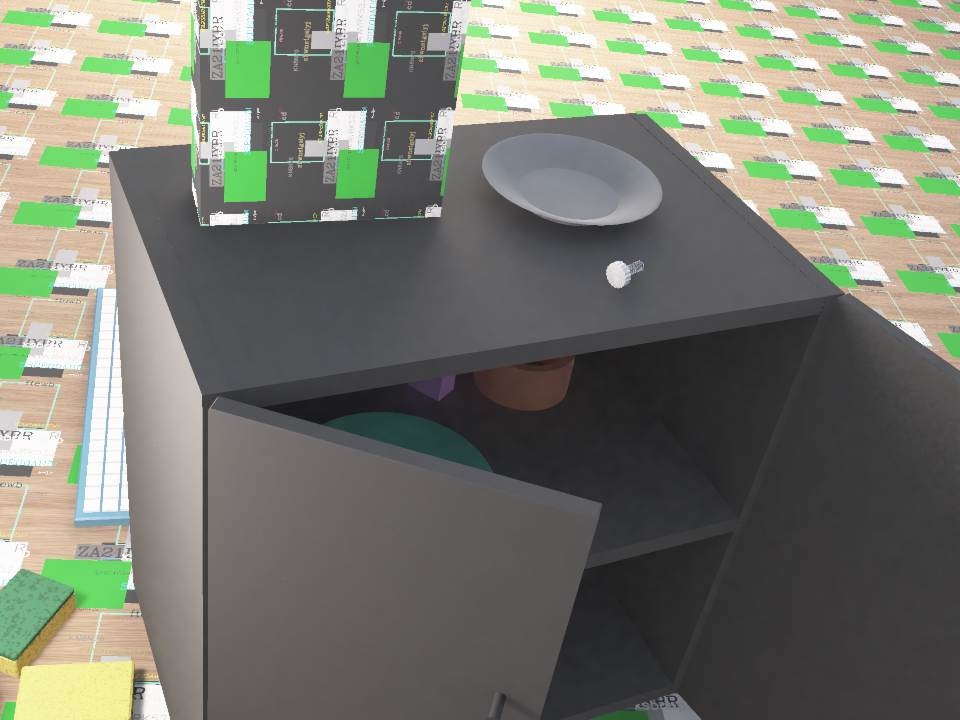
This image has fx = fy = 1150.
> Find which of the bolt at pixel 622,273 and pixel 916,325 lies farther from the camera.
pixel 916,325
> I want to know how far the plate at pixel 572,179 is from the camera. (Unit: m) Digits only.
0.957
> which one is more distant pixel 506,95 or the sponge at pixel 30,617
pixel 506,95
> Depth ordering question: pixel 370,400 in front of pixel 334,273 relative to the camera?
No
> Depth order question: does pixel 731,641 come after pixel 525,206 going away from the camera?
Yes
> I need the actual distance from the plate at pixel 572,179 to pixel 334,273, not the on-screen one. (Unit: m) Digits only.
0.251
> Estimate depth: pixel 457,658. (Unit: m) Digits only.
0.749
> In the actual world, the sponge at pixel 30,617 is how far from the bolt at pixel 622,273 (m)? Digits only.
0.673
